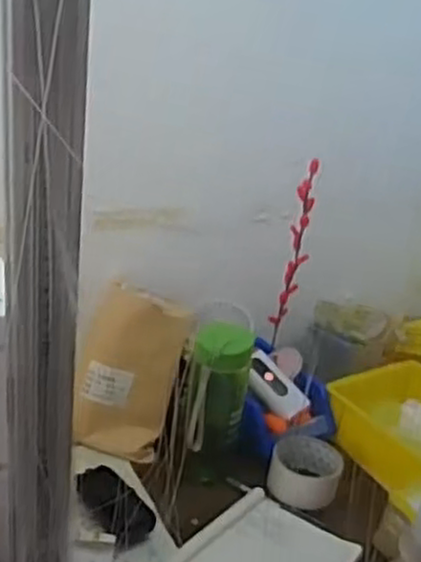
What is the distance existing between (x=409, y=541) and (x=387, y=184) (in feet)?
1.767

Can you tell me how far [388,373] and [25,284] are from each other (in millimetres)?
703

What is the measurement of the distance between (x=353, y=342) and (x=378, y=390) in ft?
0.244

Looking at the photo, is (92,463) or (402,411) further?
(402,411)

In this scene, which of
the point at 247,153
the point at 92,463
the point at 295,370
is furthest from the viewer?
the point at 247,153

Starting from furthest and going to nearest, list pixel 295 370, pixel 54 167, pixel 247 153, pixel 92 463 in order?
pixel 247 153, pixel 295 370, pixel 92 463, pixel 54 167

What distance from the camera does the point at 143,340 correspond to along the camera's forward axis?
91.2cm

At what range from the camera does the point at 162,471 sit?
899 millimetres

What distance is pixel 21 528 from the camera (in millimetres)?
498

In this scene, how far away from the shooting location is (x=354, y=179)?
40.62 inches

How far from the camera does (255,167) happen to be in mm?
1072

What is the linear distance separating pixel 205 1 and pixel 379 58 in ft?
0.775

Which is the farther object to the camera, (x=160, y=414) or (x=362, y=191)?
(x=362, y=191)

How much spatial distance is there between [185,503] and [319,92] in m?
0.557

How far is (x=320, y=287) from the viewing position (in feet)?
3.485

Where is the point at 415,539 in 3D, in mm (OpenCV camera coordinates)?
(167, 211, 602)

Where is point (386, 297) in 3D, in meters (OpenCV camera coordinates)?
(0.236, 0.025, 1.036)

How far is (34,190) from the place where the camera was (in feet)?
1.306

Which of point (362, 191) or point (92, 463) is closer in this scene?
point (92, 463)

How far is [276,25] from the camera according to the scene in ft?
3.327

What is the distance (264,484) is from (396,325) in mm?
299

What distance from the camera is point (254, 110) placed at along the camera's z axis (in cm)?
105.3

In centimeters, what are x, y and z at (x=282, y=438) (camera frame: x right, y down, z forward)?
(8.8, 19.2, 90.2)
